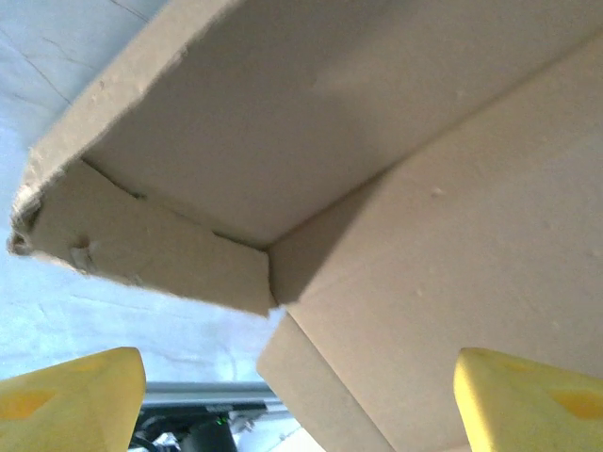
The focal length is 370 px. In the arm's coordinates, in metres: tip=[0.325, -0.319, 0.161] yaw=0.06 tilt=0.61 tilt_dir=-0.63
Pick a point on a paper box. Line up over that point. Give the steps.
Paper box: pixel (378, 167)
Spot straight below the gripper: (162, 121)
Gap right in the image ≈ 0.123 m
Gap up in the image ≈ -0.064 m
Image right, in the arm's axes = (cos(yaw), sin(yaw)) = (cos(0.06), sin(0.06)) = (0.998, 0.060)
Image up, in the arm's axes = (-sin(yaw), cos(yaw)) = (-0.060, 0.998)
Move = gap right * image right + gap up * image up = 0.123 * (0.998, 0.060) + (-0.064) * (-0.060, 0.998) = (0.127, -0.056) m
New position = tip + move = (0.325, -0.319) + (0.127, -0.056) = (0.452, -0.375) m
Distance to move = sqrt(0.127^2 + (-0.056)^2) = 0.139 m
Already lined up (within 0.02 m)? 0.139 >= 0.02, so no
